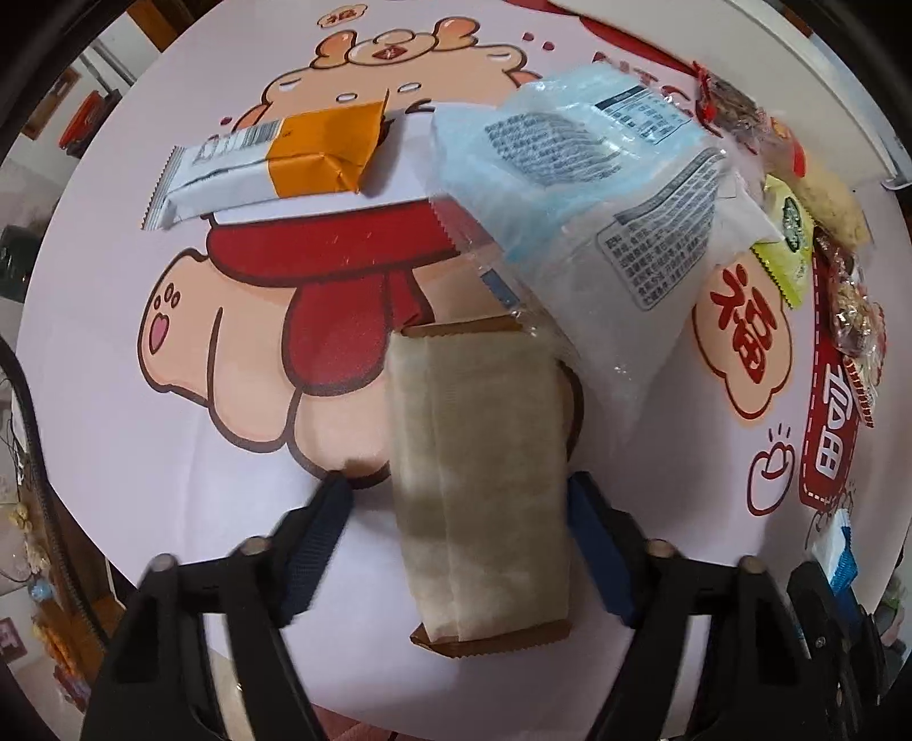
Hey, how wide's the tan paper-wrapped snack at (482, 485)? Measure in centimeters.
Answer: ~5.6 cm.
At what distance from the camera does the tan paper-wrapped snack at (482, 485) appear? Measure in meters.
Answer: ~0.104 m.
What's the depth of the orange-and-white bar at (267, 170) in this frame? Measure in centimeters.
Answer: ~10.6 cm.
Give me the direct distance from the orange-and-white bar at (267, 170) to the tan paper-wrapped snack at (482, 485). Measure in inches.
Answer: ~5.6 in.
